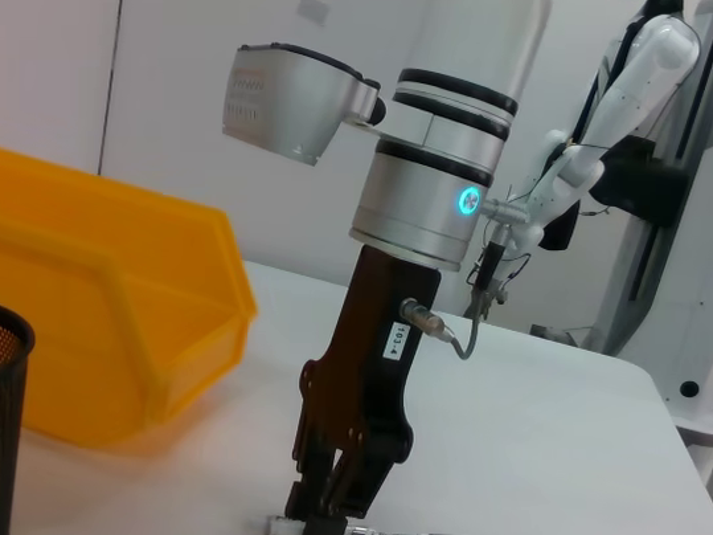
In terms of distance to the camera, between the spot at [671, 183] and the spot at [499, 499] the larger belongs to the spot at [671, 183].
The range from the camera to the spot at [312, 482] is 40 centimetres.
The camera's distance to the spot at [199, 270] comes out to 53 centimetres.
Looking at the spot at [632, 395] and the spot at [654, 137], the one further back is the spot at [654, 137].
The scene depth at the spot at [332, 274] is 87 centimetres.
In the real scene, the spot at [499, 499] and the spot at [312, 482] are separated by 15 centimetres, point to point.
